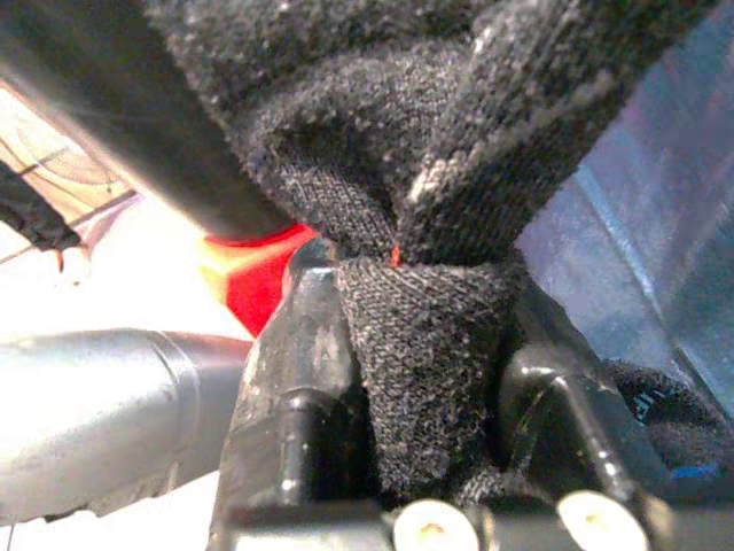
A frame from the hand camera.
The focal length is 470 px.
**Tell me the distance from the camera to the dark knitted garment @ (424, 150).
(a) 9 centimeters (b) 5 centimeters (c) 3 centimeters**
b

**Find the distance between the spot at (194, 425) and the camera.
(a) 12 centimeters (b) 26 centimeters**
b

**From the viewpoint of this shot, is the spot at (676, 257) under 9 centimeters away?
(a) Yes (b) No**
b

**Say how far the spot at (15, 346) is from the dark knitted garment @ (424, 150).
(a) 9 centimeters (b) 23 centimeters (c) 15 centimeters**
b

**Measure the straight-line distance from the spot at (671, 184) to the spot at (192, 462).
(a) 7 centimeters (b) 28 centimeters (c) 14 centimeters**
b

